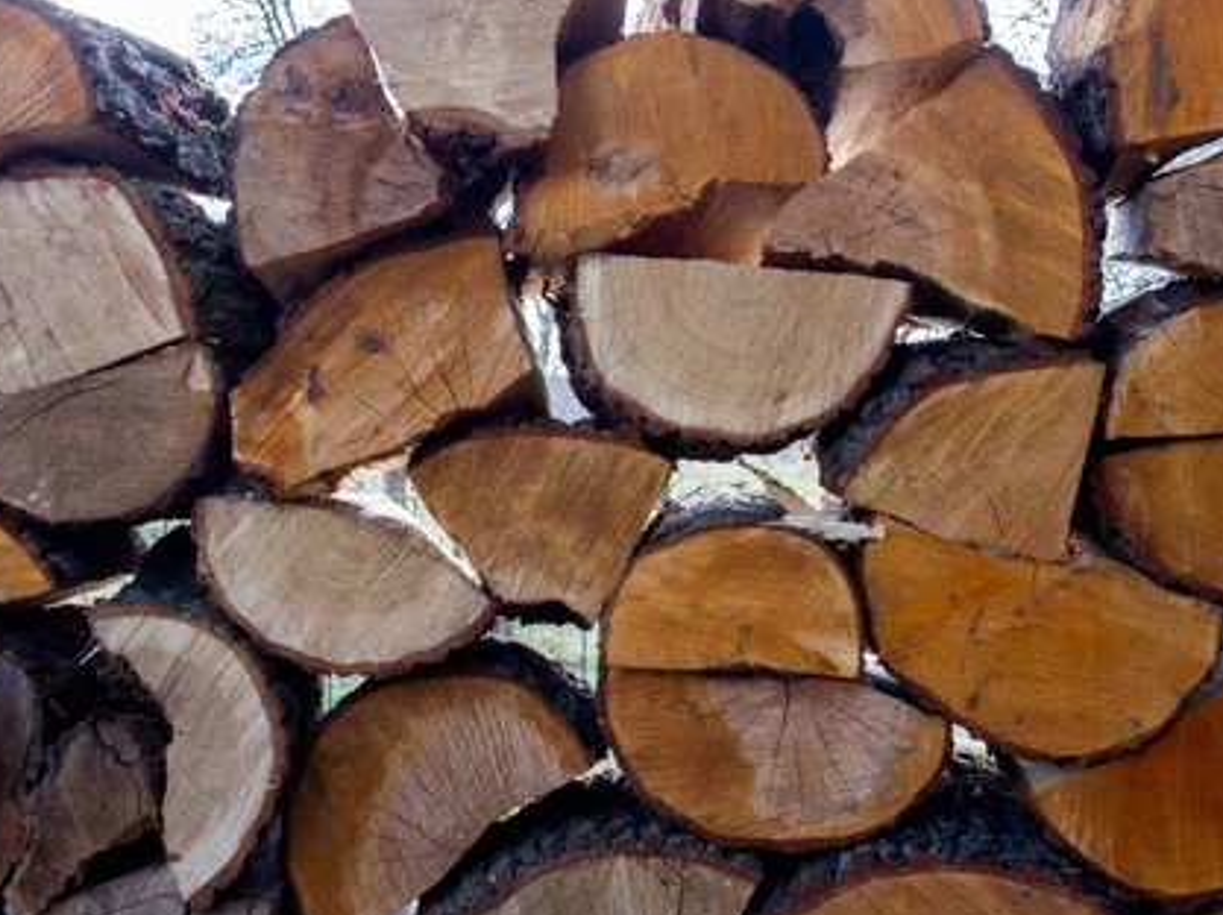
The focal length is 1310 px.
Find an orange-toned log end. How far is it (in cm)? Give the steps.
Pixel: (1036, 643)
Endpoints: (866, 599), (1198, 684)
Span in pixels = √((1198 - 866)² + (684 - 599)²) = 343 px
True span ≈ 25.0 cm
Depth = focal length × true span / span in pixels = 1310 × 25.0 / 343 = 95.5 cm
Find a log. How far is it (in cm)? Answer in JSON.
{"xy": [7, 95], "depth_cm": 97.7}
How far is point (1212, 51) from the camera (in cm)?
92.3
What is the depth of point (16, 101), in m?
0.98
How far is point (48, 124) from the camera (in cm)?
97.3
